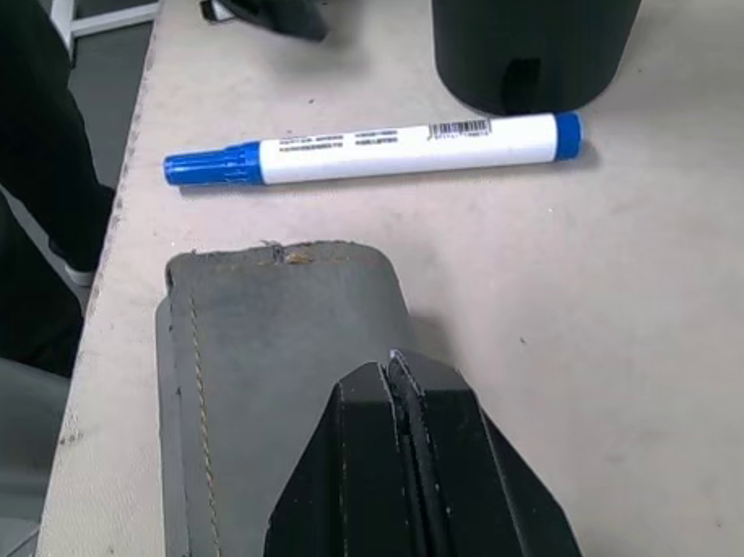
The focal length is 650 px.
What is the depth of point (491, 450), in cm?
7.1
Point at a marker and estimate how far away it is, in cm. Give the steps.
Position in the image: (530, 138)
Endpoints: (164, 169), (582, 135)
Size in pixels = √((582 - 164)² + (169 - 135)²) = 419 px
Real size ≈ 12.6 cm
Distance from the camera = focal length · real size / size in pixels = 650 · 12.6 / 419 = 19.5 cm
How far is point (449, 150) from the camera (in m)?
0.19
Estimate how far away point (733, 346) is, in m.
0.15
